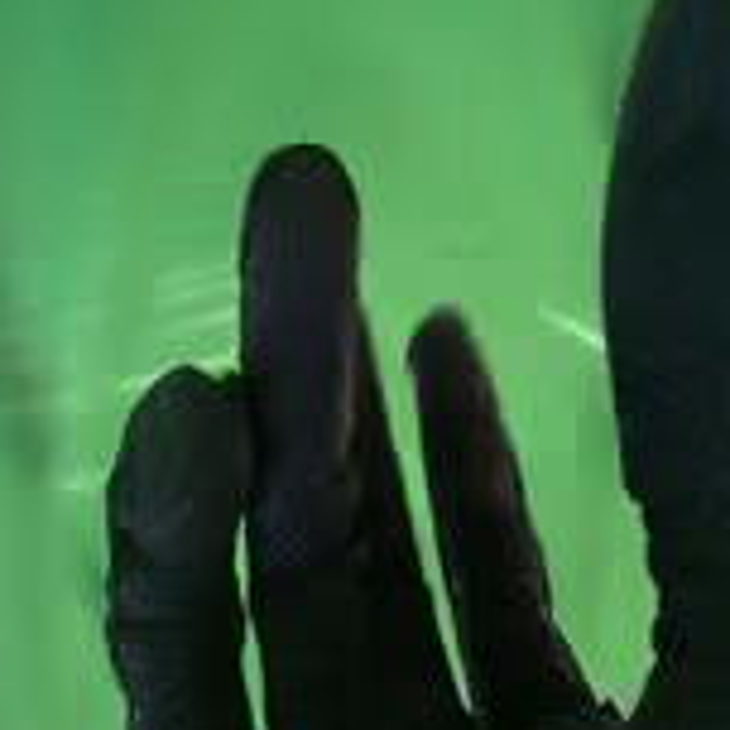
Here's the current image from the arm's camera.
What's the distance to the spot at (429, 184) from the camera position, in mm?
Approximately 1069mm

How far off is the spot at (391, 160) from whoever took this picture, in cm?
Approximately 105.2cm

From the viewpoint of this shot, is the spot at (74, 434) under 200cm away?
Yep

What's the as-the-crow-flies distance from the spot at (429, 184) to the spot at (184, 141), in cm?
Approximately 47.6cm

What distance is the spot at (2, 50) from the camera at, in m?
Approximately 1.008m

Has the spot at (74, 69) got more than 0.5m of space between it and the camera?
Yep

